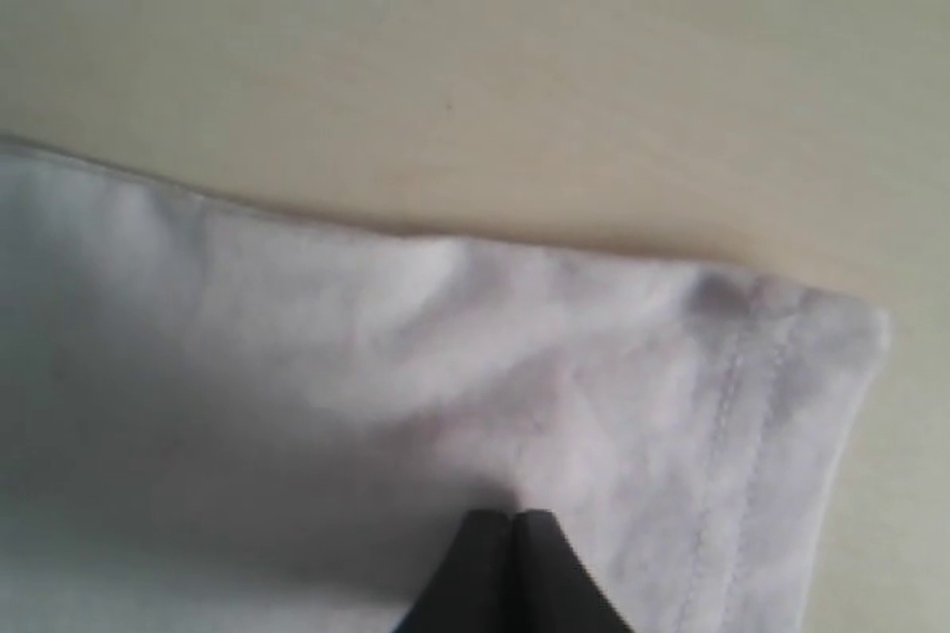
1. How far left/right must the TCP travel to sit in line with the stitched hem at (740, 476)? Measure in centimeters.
My estimate is 3.9 cm to the right.
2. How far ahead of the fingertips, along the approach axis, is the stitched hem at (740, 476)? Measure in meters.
Roughly 0.011 m ahead of the tips.
